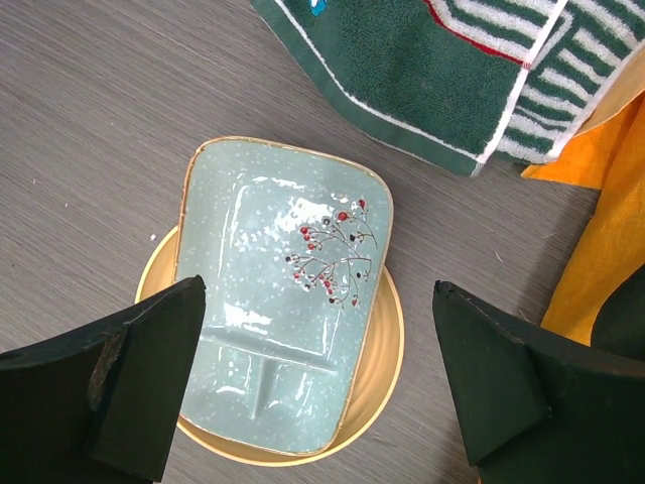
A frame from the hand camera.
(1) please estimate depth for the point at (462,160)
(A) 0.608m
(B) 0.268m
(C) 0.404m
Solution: B
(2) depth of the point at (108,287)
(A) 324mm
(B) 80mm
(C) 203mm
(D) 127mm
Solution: A
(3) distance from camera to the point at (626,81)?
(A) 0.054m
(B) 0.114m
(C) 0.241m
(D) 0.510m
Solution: C
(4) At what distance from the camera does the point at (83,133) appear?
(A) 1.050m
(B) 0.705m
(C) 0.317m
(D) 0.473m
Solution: C
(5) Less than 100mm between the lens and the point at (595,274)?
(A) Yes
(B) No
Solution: B
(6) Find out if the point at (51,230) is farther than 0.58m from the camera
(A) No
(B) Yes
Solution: A
